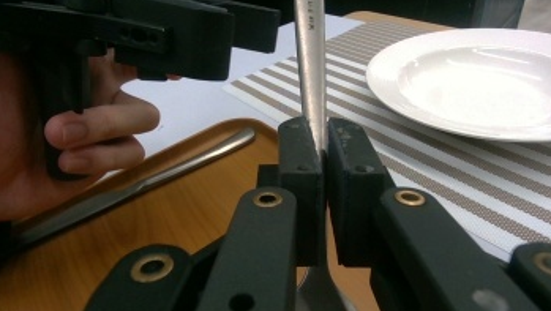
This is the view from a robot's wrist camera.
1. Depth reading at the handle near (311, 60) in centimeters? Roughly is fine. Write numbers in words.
Twelve centimetres.
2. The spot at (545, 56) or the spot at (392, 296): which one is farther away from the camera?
The spot at (545, 56).
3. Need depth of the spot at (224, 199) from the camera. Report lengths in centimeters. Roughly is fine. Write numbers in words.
Twenty-six centimetres.
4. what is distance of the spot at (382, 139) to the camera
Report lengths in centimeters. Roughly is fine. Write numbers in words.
Thirty centimetres.
